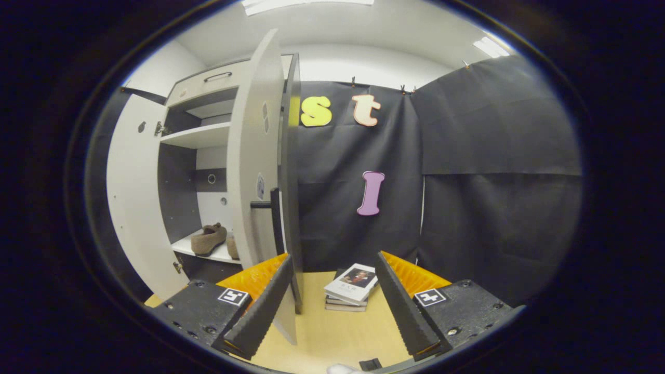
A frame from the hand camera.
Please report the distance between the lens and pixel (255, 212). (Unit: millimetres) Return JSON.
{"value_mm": 201}
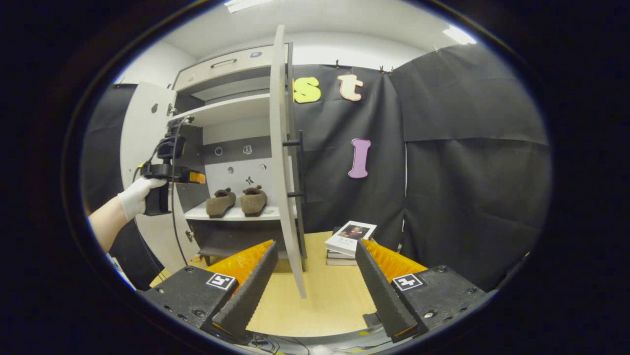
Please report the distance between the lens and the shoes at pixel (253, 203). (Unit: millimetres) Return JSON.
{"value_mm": 488}
